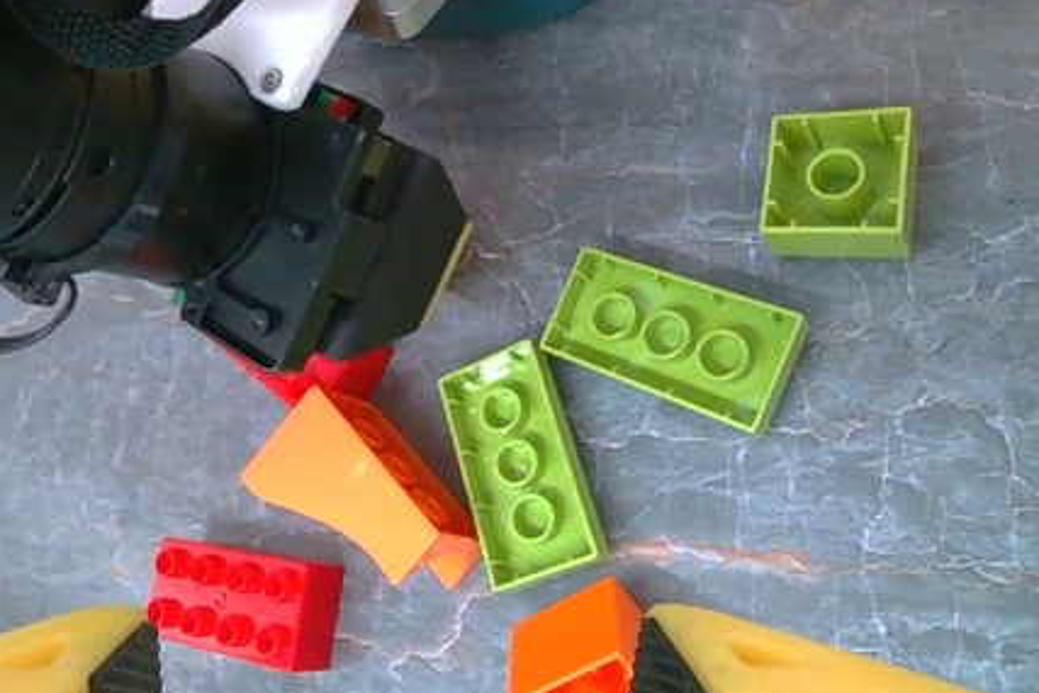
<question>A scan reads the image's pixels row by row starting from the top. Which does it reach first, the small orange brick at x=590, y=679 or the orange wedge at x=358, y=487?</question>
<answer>the orange wedge</answer>
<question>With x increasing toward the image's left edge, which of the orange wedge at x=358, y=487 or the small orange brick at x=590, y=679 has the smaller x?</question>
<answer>the small orange brick</answer>
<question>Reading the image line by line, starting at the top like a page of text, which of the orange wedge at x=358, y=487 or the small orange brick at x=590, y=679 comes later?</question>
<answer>the small orange brick</answer>
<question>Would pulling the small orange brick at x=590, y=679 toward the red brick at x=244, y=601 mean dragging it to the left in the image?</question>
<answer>yes</answer>
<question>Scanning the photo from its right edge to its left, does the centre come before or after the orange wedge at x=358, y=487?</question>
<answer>before</answer>
